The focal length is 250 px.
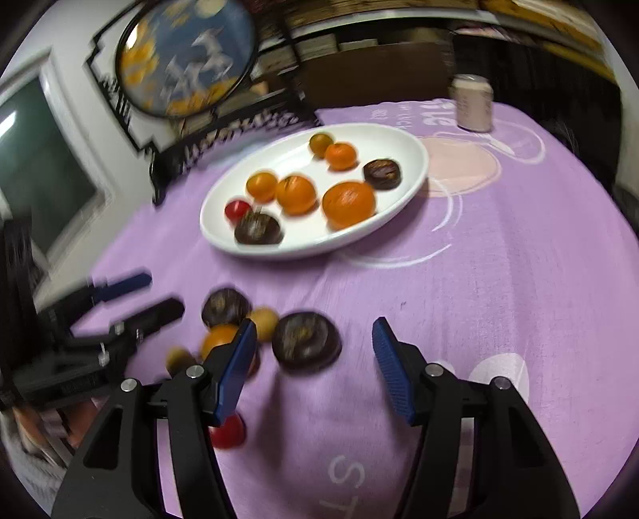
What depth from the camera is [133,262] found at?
1.021 ft

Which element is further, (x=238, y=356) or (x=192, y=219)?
(x=192, y=219)

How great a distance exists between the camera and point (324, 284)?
18.4 centimetres

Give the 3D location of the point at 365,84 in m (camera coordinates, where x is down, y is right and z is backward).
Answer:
(-0.759, 0.211, -0.845)

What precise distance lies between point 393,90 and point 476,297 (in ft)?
3.393

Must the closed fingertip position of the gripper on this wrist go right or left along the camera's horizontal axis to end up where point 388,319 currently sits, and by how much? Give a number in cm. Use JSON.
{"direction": "right", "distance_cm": 4.5}

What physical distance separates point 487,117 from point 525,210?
8.35 inches

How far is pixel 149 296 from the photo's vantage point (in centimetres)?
24.1

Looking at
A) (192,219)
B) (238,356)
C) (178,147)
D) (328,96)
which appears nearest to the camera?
(238,356)

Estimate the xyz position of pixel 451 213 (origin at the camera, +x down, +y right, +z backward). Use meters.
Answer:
(-0.042, 0.119, -0.191)

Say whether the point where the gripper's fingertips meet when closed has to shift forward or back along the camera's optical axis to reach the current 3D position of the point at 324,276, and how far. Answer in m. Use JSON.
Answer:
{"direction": "forward", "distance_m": 0.059}

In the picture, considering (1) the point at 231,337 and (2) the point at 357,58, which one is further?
(2) the point at 357,58

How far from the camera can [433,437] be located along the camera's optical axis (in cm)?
4.7

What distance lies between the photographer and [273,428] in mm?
121

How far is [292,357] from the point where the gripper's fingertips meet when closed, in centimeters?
2.4

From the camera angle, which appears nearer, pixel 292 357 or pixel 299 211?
pixel 292 357

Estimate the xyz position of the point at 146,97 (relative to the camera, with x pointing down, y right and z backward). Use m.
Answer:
(-0.329, -0.343, -0.321)

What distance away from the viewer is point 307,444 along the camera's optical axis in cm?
11.1

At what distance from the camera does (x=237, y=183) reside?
1.020 ft

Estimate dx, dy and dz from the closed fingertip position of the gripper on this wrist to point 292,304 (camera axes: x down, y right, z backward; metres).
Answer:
(-0.004, -0.019, -0.051)

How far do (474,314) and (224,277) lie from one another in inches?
8.25

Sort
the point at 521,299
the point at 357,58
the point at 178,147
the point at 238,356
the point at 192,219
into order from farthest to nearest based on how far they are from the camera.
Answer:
the point at 357,58 → the point at 178,147 → the point at 192,219 → the point at 521,299 → the point at 238,356

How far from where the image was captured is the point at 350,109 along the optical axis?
0.474 meters

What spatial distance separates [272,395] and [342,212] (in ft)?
0.458

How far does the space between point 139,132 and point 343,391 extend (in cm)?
156.3

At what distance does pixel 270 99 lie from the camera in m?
0.404
